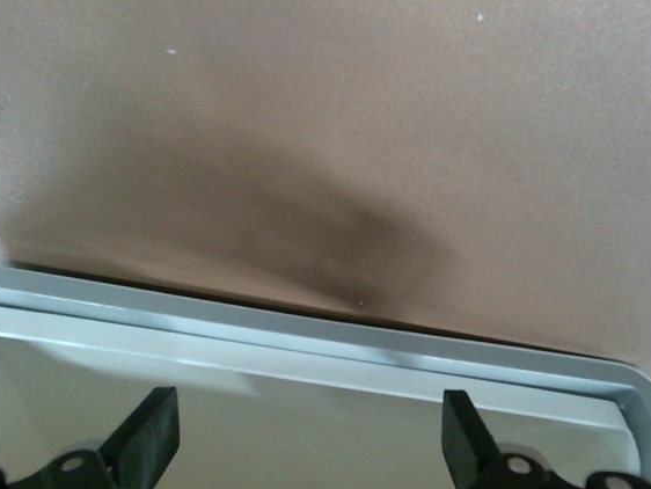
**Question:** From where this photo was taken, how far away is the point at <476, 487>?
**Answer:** 92 millimetres.

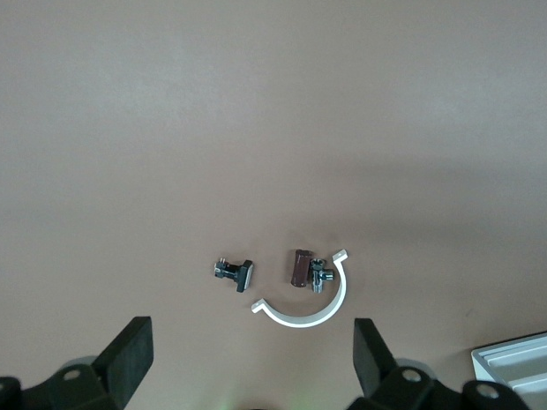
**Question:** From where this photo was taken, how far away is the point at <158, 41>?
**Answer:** 534 millimetres.

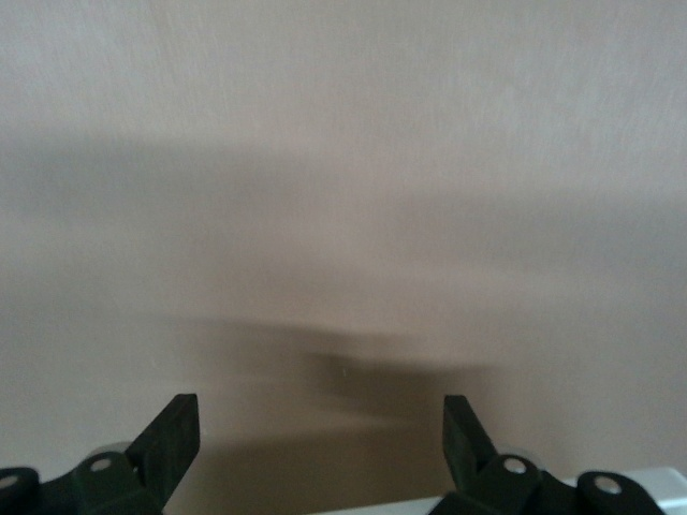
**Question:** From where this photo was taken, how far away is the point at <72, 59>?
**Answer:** 163 millimetres.

